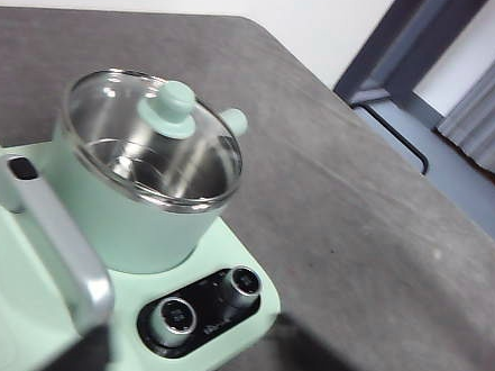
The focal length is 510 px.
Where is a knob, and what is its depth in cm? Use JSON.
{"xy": [172, 320], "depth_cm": 38.2}
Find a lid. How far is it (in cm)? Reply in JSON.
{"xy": [139, 129], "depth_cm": 41.9}
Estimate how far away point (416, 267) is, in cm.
71.4
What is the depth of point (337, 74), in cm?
160.1
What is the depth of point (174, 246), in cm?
40.9
